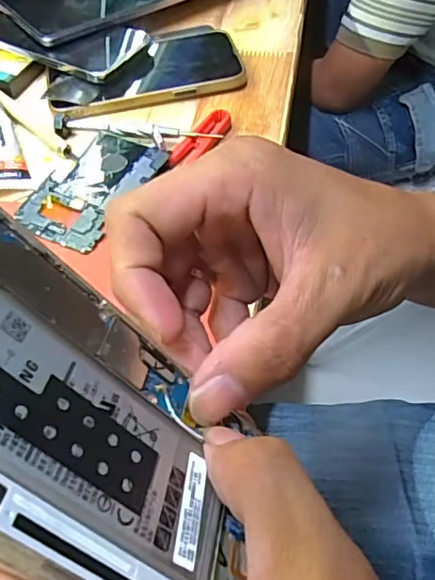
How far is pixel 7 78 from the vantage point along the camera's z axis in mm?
470

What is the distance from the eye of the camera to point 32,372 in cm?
12.7

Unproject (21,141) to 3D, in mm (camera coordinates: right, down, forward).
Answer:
(-152, -114, 427)

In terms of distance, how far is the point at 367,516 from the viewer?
361mm

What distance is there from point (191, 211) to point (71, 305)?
5.0 cm

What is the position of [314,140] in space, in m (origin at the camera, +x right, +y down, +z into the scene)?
(0.124, -0.189, 0.697)

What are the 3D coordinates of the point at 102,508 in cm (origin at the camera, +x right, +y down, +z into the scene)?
(-2.6, 5.0, 12.5)

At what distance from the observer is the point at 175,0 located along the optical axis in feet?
1.646

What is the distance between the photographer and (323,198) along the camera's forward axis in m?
0.182

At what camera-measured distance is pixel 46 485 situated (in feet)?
0.384

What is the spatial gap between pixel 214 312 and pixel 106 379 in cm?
9.0

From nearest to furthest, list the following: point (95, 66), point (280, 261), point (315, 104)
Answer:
point (280, 261) → point (95, 66) → point (315, 104)

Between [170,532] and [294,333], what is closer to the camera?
[170,532]

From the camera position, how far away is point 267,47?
49.0 cm

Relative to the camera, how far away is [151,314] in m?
0.167

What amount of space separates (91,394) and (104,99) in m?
0.368

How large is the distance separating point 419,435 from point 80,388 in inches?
12.93

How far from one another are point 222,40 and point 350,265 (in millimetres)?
377

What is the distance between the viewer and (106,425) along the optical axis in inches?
5.36

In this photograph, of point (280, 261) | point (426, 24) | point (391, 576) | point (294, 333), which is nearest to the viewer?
point (294, 333)

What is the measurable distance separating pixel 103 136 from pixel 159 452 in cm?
30.6

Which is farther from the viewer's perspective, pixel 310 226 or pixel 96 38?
pixel 96 38
